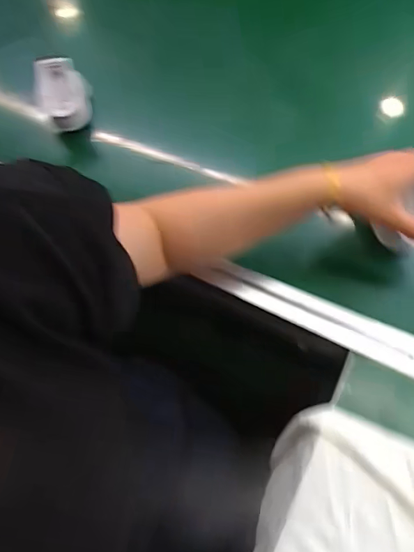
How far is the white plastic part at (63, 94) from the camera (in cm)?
63.9
